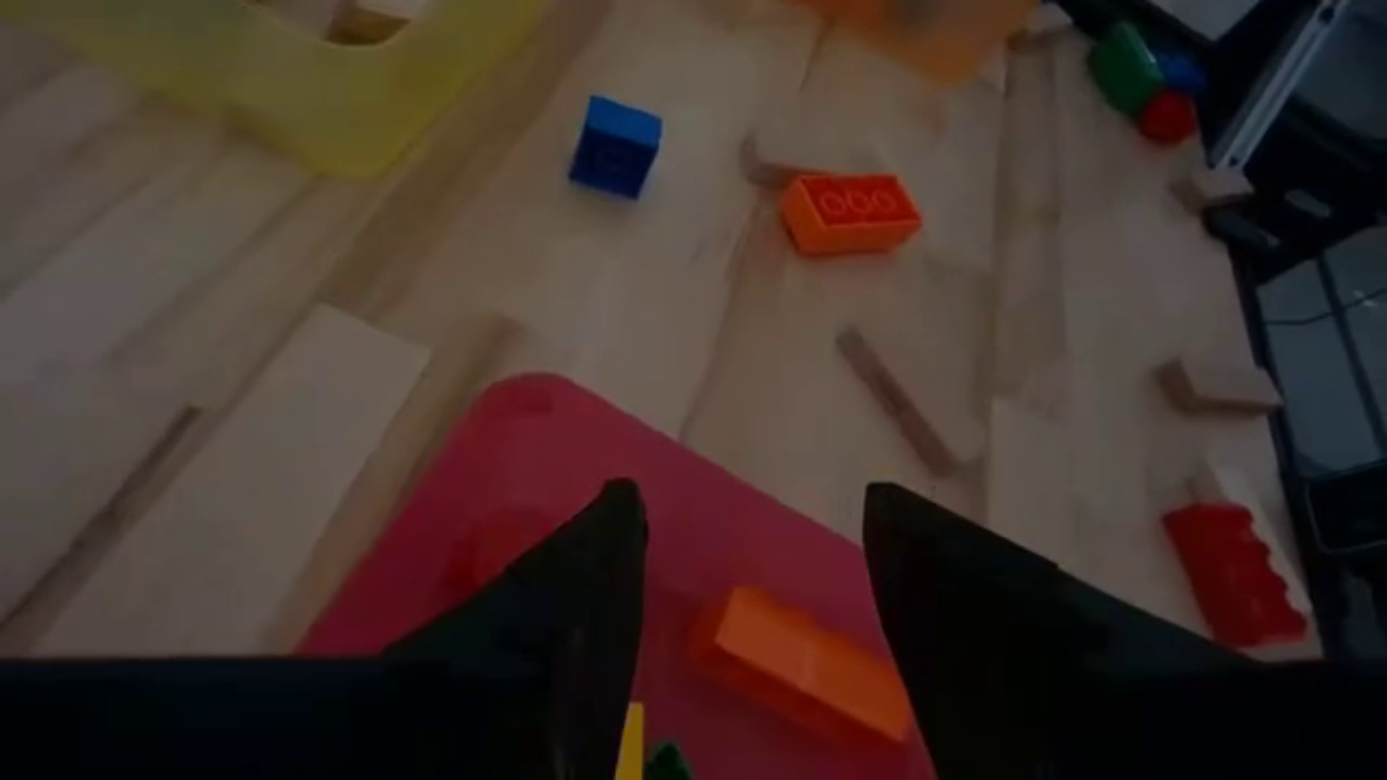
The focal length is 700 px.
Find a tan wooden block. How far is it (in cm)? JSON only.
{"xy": [941, 430], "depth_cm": 30.0}
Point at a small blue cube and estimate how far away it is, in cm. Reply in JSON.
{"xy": [618, 144], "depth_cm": 29.0}
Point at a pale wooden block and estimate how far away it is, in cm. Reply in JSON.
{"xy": [185, 592], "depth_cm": 18.9}
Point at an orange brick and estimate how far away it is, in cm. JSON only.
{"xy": [850, 215], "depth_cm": 33.5}
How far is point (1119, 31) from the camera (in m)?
0.547
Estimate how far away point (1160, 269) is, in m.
0.454
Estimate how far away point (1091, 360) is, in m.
0.382
